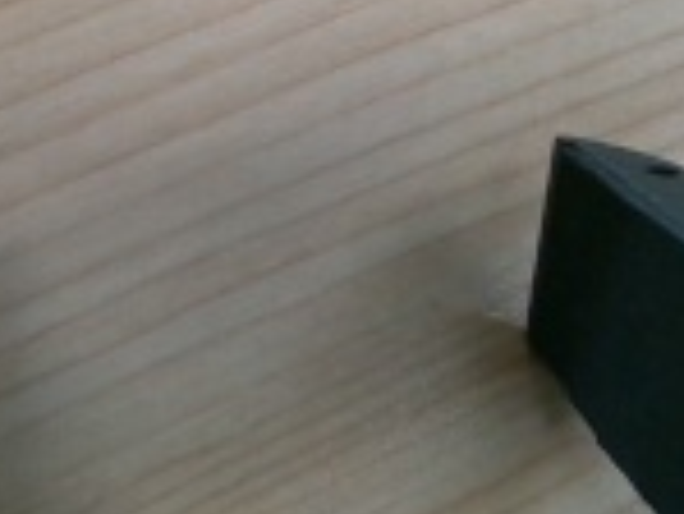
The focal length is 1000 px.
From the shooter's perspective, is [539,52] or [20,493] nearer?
[20,493]

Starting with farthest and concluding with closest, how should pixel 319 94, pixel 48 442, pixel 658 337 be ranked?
1. pixel 319 94
2. pixel 48 442
3. pixel 658 337

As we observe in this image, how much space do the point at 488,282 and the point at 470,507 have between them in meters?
0.03

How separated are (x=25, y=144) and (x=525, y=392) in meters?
0.06

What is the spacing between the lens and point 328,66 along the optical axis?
0.408 ft

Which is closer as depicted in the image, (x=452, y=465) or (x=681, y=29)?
(x=452, y=465)

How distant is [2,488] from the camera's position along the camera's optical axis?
9.8 centimetres

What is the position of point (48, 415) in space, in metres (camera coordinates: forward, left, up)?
(0.102, 0.030, -0.017)

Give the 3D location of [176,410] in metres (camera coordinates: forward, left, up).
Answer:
(0.104, 0.017, -0.016)

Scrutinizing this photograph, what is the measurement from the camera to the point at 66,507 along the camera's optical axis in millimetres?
99

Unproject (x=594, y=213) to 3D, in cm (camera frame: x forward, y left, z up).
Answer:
(8.7, -2.0, 0.4)

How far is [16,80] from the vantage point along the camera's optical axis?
116 millimetres

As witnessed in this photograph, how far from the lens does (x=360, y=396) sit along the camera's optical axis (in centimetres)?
10.9

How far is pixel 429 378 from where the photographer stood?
0.11 meters

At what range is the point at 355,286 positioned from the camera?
114 mm

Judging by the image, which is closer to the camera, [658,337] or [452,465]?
[658,337]

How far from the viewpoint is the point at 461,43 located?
129mm

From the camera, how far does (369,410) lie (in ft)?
0.36

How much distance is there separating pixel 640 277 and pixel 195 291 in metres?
0.05

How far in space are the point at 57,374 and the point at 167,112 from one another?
0.113 ft

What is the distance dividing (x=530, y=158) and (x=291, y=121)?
2.8 cm

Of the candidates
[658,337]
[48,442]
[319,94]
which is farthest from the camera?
[319,94]
